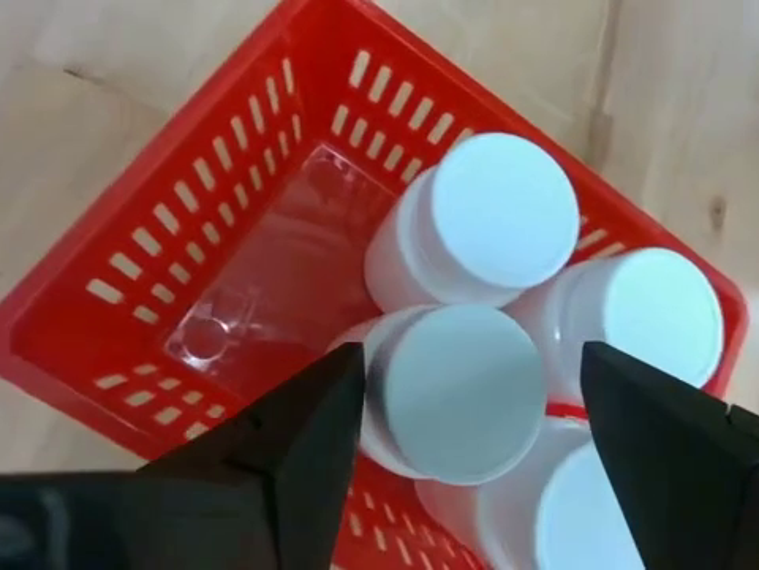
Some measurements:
<question>Planning a pinch grasp: is the round cap at (505, 211) narrower than the 0.08 meters finger gap?</question>
<answer>Yes.</answer>
<question>Camera-to-round cap at (505, 211) range, in meters? Tell me briefly.</question>
<answer>Roughly 0.114 meters from the viewpoint.</answer>
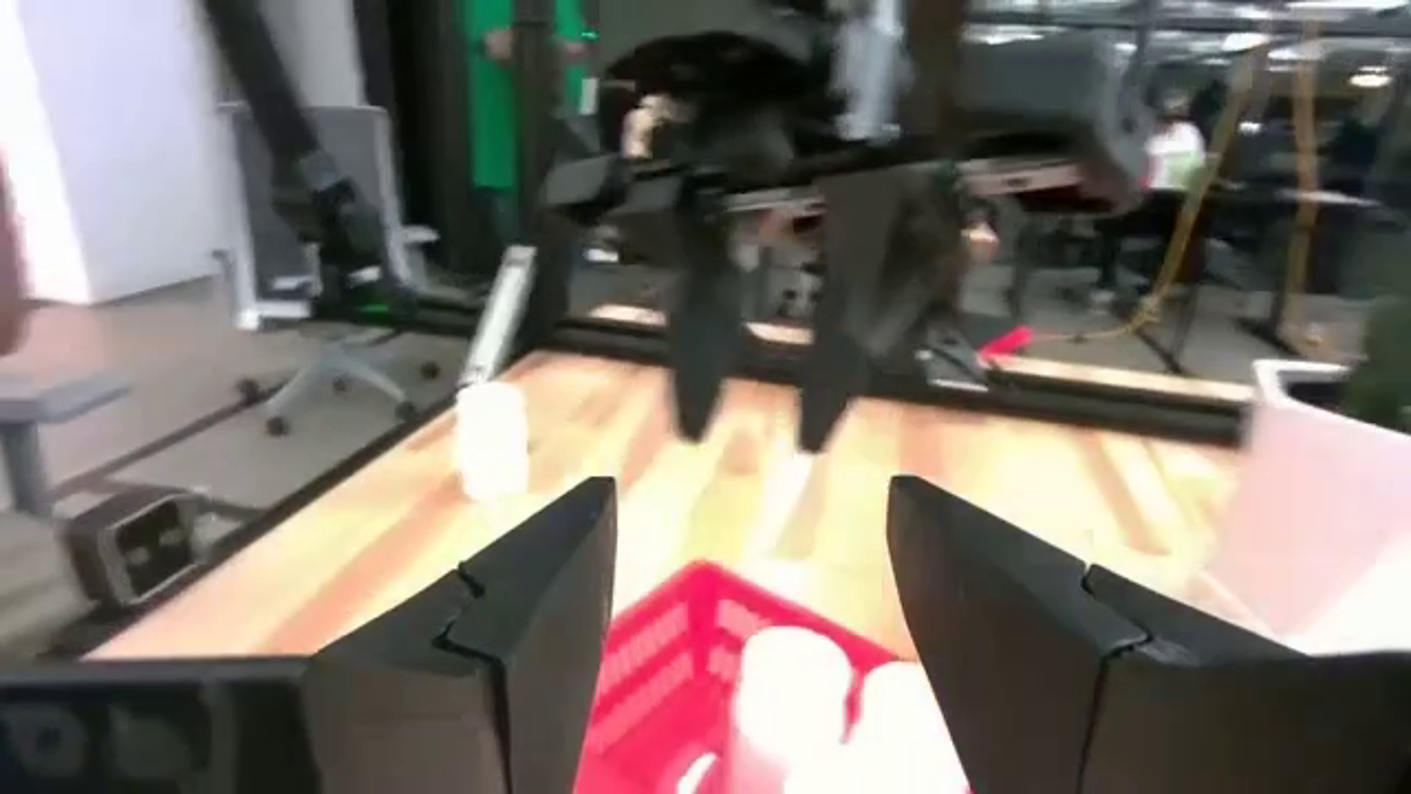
<question>Planning a pinch grasp: is the white bottle at (492, 415) narrower than the 0.021 meters finger gap?</question>
<answer>No.</answer>
<question>Camera-to-white bottle at (492, 415) range, in meters? Tell me briefly.</question>
<answer>Roughly 0.454 meters from the viewpoint.</answer>
